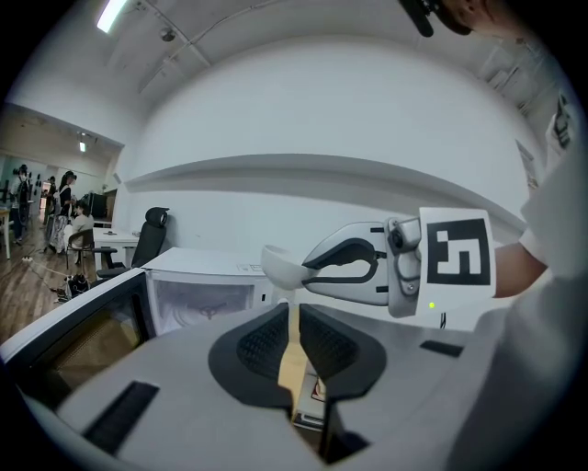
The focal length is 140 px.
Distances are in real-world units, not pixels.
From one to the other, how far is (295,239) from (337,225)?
239 millimetres

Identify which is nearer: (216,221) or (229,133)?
(229,133)

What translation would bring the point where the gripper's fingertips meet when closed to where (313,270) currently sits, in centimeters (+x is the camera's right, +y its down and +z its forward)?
(1.9, -0.5, 7.5)

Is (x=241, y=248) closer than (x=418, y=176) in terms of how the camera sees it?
No

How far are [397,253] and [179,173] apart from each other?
1589mm

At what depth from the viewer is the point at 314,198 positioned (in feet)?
2.41

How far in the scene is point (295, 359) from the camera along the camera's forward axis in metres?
0.36

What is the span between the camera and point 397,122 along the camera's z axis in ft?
1.46

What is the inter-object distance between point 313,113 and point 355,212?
54.8 cm

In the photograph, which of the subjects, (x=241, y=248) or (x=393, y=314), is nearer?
(x=393, y=314)

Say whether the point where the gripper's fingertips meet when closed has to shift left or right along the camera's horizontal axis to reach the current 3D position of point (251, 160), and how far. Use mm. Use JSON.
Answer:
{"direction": "left", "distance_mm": 250}

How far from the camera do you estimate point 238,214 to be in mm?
853

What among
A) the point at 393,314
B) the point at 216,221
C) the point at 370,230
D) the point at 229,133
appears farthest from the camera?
the point at 216,221

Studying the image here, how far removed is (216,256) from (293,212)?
45.4 cm

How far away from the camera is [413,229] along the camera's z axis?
0.10m

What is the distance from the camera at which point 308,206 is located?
743 millimetres

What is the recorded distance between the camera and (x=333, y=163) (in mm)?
605

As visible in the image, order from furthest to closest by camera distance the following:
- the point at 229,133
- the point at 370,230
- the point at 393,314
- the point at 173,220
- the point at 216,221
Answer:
the point at 173,220
the point at 216,221
the point at 229,133
the point at 370,230
the point at 393,314

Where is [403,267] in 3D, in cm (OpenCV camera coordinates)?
(10.4, 3.0, 11.0)

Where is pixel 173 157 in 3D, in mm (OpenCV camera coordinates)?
(-1029, -663, 865)

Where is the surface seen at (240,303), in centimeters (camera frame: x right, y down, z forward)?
(-23.6, 29.7, 55.2)

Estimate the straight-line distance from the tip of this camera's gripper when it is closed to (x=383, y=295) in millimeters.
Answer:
87

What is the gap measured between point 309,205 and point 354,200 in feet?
0.79

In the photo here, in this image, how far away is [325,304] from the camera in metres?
0.71

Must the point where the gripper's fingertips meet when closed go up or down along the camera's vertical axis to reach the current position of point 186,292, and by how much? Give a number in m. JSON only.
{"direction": "down", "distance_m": 0.201}

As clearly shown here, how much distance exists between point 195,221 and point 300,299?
970 millimetres

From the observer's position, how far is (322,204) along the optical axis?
2.377ft
